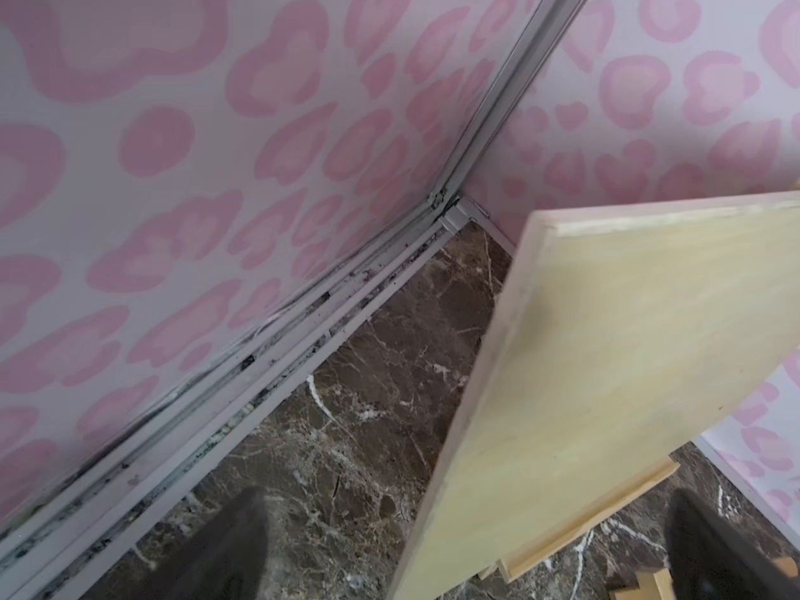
**Question:** whats the distance gripper tips -> the large wooden board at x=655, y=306
**Answer:** 11.5 centimeters

